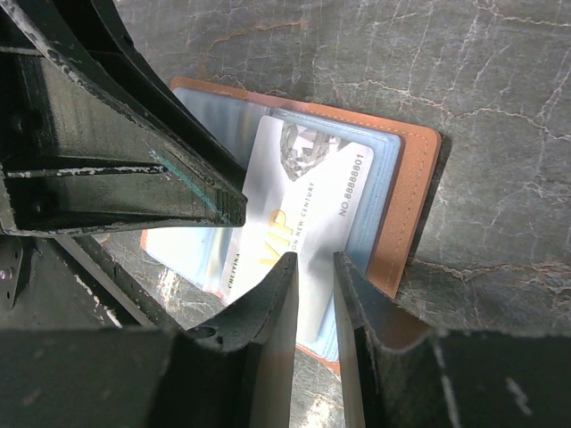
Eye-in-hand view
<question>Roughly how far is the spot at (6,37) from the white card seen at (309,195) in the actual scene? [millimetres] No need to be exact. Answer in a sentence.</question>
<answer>The actual distance between the spot at (6,37) and the white card seen at (309,195) is close to 112 mm.</answer>
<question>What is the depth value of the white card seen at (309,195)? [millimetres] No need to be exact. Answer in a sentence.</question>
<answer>Measured from the camera, the white card seen at (309,195) is 157 mm away.</answer>
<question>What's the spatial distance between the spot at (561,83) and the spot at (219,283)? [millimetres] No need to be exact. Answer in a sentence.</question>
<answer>The spot at (219,283) lies at a distance from the spot at (561,83) of about 160 mm.</answer>
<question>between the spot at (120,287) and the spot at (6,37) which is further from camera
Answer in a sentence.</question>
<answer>Of the spot at (120,287) and the spot at (6,37), the more remote from the camera is the spot at (120,287).</answer>
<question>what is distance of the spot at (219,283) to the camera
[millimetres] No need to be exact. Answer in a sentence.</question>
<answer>Judging by eye, the spot at (219,283) is 191 mm from the camera.</answer>
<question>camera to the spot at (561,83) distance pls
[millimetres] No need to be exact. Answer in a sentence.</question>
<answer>The spot at (561,83) has a depth from the camera of 112 mm.</answer>
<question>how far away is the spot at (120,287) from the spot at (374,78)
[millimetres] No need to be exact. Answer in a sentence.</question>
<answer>A string stretched from the spot at (374,78) to the spot at (120,287) would measure 236 mm.</answer>
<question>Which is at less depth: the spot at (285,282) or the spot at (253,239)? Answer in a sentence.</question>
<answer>In this photo, of the spot at (285,282) and the spot at (253,239), the one closer to the camera is the spot at (285,282).</answer>
